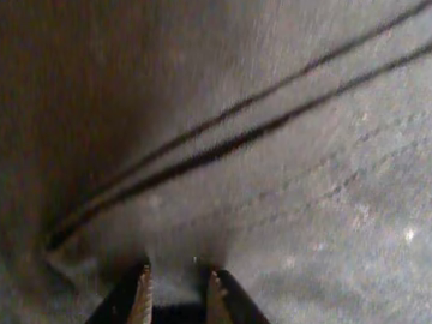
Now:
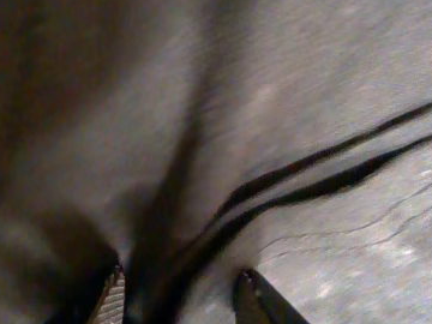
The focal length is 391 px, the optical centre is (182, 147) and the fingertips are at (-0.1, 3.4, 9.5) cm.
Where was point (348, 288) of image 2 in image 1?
[315, 260]
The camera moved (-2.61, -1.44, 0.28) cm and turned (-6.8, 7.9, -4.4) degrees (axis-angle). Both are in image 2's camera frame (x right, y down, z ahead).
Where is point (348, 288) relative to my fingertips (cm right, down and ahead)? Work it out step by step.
In image 1: (315, 260)
Lens distortion: small
Corrected for the turn = (315, 260) rotated by (6.8, -7.9, 4.4) degrees = (248, 215)
Parallax in x = 248 − 348 = -100 px
Pixels from centre = 248 − 182 = 66 px
Depth = (focal length × move right − pixels from centre × move ahead) ÷ parallax = (391 × (-2.61) − 66 × 0.28) ÷ (-100) = (-1020.51 − 18.48) ÷ (-100) = -1038.99 ÷ (-100) = 10.4 cm
Right of the camera = (x − centre x) × depth ÷ focal length = (348 − 182) × 10.4 ÷ 391 = 4.4 cm
Down from the camera = (y − centre y) × depth ÷ focal length = (288 − 147) × 10.4 ÷ 391 = 3.8 cm
From the fingertips = (right, down, depth) − fingertips = (4.4, 3.8, 10.4) − (-0.1, 3.4, 9.5) = (4.5, 0.4, 0.9) cm
Between the fingers? maybe
